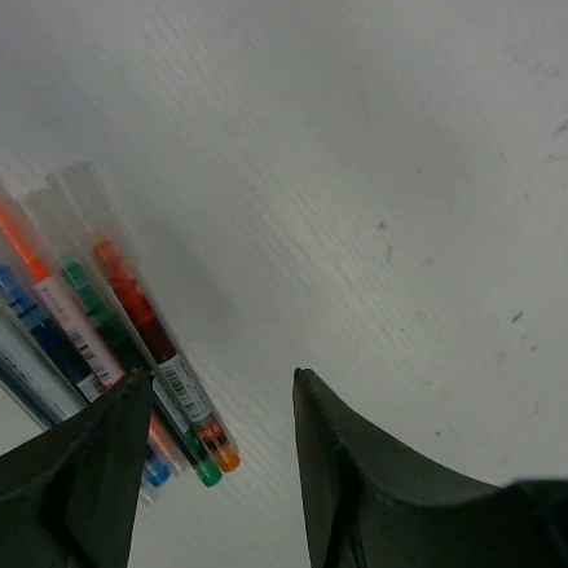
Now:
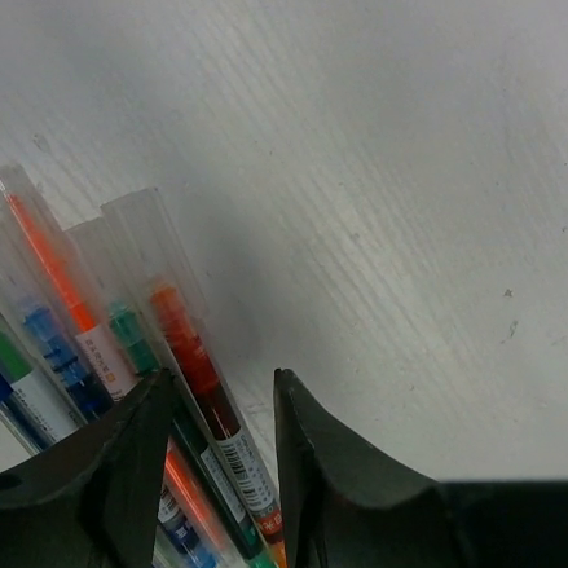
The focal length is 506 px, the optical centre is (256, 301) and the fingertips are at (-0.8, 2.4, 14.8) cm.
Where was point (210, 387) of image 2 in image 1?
[147, 319]
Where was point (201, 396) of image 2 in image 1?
[140, 327]
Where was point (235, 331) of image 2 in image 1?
[164, 273]
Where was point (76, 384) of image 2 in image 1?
[38, 326]
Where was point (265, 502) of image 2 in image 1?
[204, 414]
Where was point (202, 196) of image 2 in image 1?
[126, 164]
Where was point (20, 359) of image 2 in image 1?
out of view
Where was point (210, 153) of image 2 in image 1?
[129, 130]
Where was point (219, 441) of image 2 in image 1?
[160, 365]
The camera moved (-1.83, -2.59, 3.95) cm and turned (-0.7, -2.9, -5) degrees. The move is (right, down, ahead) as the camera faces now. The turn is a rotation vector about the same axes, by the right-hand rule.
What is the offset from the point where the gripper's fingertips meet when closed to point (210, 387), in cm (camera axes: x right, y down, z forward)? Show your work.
In image 1: (147, 319)
Lens distortion: small
With the camera's turn undone = (147, 319) rotated by (0.7, 2.9, 5) degrees = (173, 304)
Parallax in y = 304 - 387 = -83 px
Pixels from centre = 304 - 301 = 3 px
Depth = (focal length * move down - pixels from centre * move ahead) / parallax = (506 * (-2.59) - 3 * 3.95) / (-83) = (-1310.54 - 11.85) / (-83) = -1322.39 / (-83) = 15.9 cm
Right of the camera = (x - centre x) * depth / focal length = (210 - 256) * 15.9 / 506 = -1.4 cm
Down from the camera = (y - centre y) * depth / focal length = (387 - 301) * 15.9 / 506 = 2.7 cm
Offset = (right, down, depth) - fingertips = (-1.4, 2.7, 15.9) - (-0.8, 2.4, 14.8) = (-0.6, 0.3, 1.1) cm
Would closing now pinch that exact spot? maybe
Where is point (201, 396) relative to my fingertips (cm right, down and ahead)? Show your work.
In image 1: (140, 327)
Lens distortion: small
With the camera's turn undone = (140, 327) rotated by (0.7, 2.9, 5) degrees = (165, 312)
Parallax in y = 312 - 396 = -84 px
Pixels from centre = 312 - 301 = 11 px
Depth = (focal length * move down - pixels from centre * move ahead) / parallax = (506 * (-2.59) - 11 * 3.95) / (-84) = (-1310.54 - 43.45) / (-84) = -1353.99 / (-84) = 16.1 cm
Right of the camera = (x - centre x) * depth / focal length = (201 - 256) * 16.1 / 506 = -1.8 cm
Down from the camera = (y - centre y) * depth / focal length = (396 - 301) * 16.1 / 506 = 3.0 cm
Offset = (right, down, depth) - fingertips = (-1.8, 3.0, 16.1) - (-0.8, 2.4, 14.8) = (-1.0, 0.6, 1.3) cm
Would closing now pinch that exact spot? maybe
